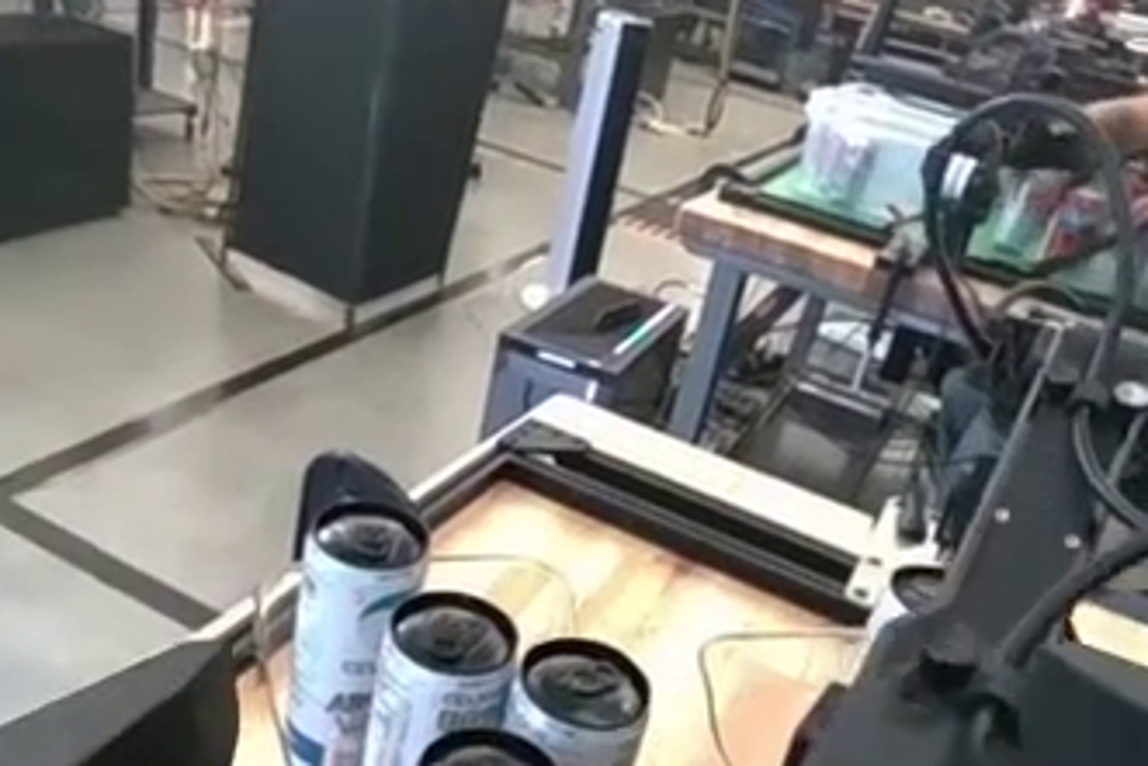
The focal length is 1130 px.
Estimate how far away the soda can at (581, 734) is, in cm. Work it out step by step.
Actual size ≈ 5.1 cm
Opposite edges: (509, 712), (635, 751)
Apparent size = √((635 − 509)² + (751 − 712)²) = 132 px
Distance from the camera = focal length × actual size ÷ apparent size = 1130 × 5.1 ÷ 132 = 43.7 cm
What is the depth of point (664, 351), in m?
2.165
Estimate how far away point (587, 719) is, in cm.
43.3
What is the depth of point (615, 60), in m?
3.306
